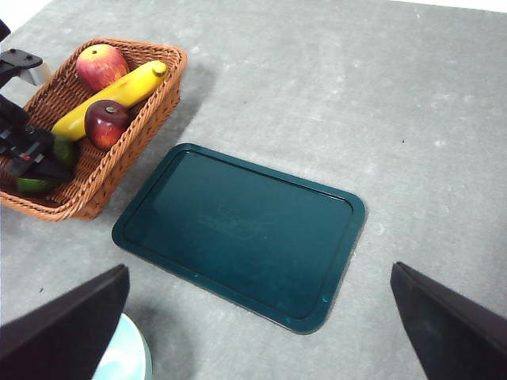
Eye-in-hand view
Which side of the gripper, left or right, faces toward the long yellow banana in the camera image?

left

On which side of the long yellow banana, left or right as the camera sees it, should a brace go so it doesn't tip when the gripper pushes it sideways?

left

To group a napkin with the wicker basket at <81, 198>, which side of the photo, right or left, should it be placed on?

left

